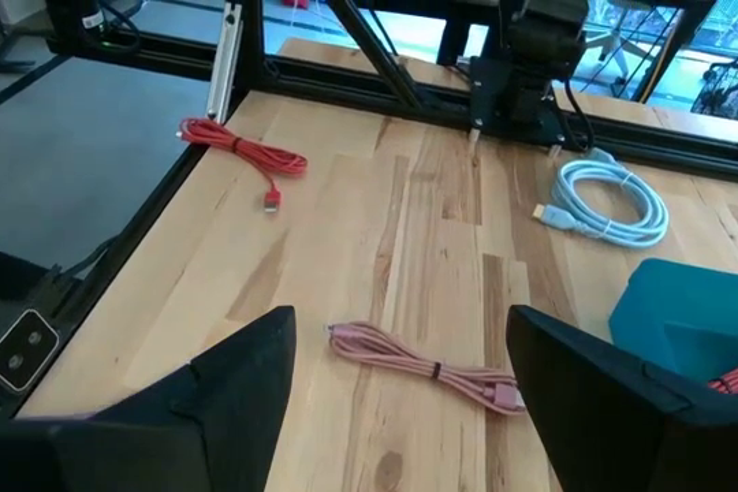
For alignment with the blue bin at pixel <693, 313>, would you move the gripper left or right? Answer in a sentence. The lateral correction needed for the blue bin at pixel <693, 313> is to the right.
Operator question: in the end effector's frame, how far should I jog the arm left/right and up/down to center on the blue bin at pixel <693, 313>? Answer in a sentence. The sideways and vertical offset from the gripper's axis to the blue bin at pixel <693, 313> is 27.6 cm to the right and 13.5 cm down.
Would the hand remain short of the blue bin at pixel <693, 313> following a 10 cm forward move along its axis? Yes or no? Yes
